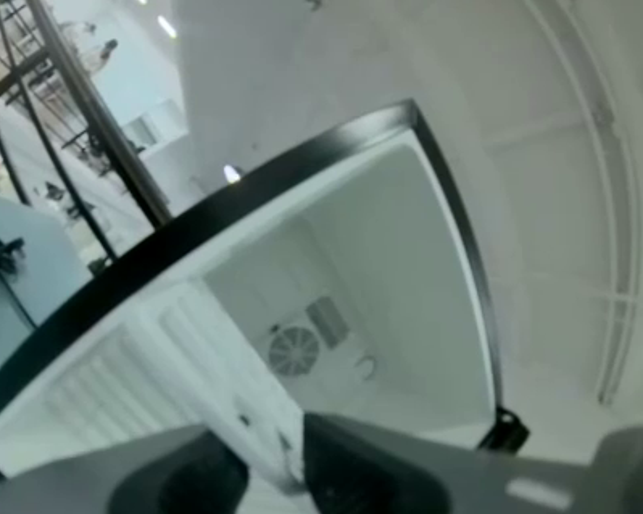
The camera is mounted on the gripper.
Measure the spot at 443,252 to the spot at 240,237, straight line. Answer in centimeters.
17.1cm

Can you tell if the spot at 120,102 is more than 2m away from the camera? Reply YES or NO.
YES

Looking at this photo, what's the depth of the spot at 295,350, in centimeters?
33.6cm

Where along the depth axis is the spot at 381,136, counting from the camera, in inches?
6.5in

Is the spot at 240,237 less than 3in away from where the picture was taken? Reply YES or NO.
NO

